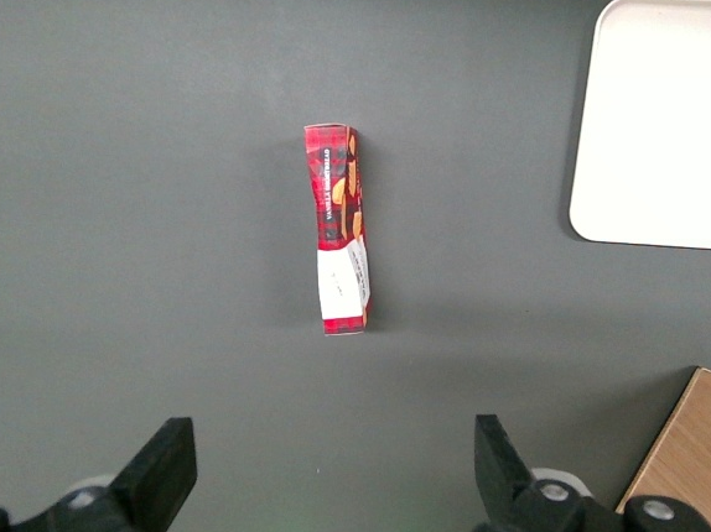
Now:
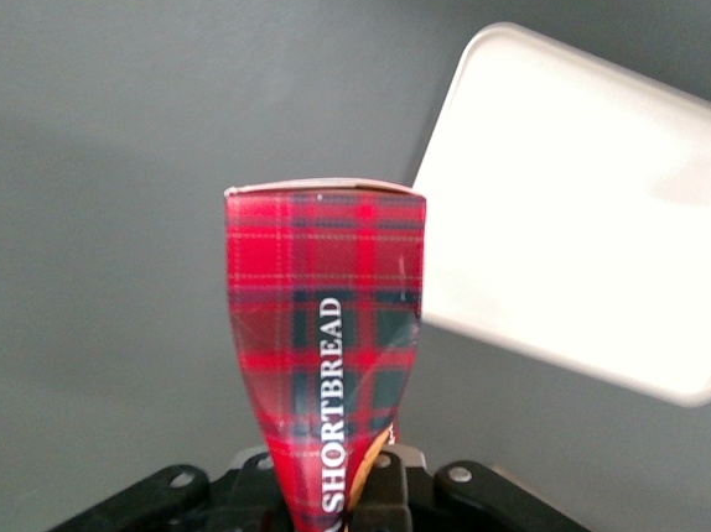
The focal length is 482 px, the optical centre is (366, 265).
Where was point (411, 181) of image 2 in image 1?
[575, 135]
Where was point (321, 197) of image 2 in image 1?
moved
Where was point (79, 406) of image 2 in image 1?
[348, 384]
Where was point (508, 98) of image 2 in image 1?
[638, 48]
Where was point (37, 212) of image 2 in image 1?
[297, 236]
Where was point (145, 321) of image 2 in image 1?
[388, 301]
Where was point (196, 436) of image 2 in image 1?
[443, 389]
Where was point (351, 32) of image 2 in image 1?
[503, 37]
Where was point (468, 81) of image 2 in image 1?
[603, 45]
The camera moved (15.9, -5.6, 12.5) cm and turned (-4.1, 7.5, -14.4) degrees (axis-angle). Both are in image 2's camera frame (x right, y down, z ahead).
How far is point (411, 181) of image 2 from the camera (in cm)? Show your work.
In image 1: (575, 135)
Lens distortion: small
Corrected for the turn = (575, 135) rotated by (4.1, -7.5, 14.4) degrees = (536, 152)
Disparity in x = 536 - 411 = 125 px
Pixels from centre = 536 - 366 = 170 px
Depth = (focal length * move right - pixels from centre * move ahead) / disparity = (482 * 15.9 - 170 * 12.5) / 125 = (7663.8 - 2125) / 125 = 5538.8 / 125 = 44.3 cm
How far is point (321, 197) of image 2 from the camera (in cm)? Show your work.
In image 1: it moved, so can't triangulate
Depth: about 8.2 cm
